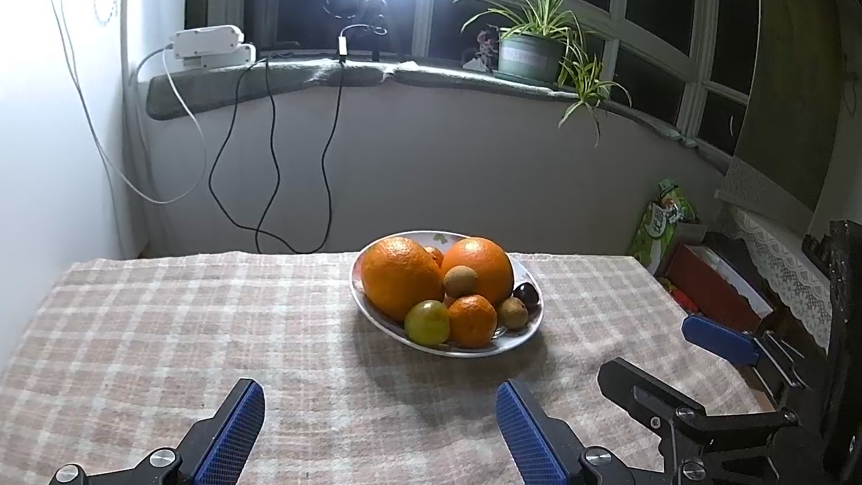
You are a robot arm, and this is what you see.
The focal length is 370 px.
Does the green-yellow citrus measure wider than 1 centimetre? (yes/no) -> Yes.
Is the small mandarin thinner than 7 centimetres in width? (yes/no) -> Yes.
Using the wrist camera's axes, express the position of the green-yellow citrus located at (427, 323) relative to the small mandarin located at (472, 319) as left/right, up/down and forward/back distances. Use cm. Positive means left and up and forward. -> [+3.4, -0.2, -0.7]
